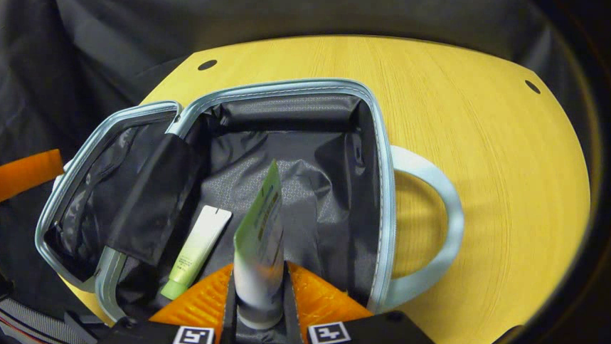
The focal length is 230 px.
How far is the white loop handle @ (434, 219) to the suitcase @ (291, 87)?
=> Roughly 9.1 inches.
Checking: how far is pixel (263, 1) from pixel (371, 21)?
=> Just about 10.7 inches.
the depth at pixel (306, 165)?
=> I'd say 10.0 inches.
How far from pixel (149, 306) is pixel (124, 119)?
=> ~13.6 inches
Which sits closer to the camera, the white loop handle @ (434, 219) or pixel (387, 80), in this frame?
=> The white loop handle @ (434, 219) is in front.
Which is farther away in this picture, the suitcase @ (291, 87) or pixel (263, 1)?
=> Pixel (263, 1).
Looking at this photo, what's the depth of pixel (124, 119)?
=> Depth: 11.6 inches.
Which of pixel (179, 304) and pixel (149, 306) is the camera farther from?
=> My answer is pixel (149, 306).
